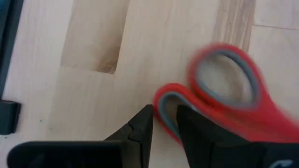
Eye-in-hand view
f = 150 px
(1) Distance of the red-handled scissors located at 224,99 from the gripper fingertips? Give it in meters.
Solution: 0.041
